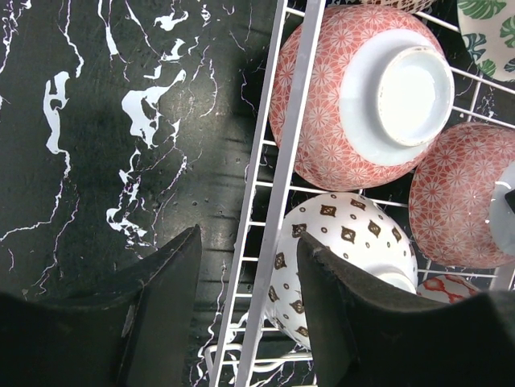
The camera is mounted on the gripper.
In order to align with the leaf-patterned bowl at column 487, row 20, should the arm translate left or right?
Right, judging by the image.

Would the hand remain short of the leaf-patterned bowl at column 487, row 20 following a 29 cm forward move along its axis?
No

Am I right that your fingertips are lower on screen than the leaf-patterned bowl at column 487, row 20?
Yes.

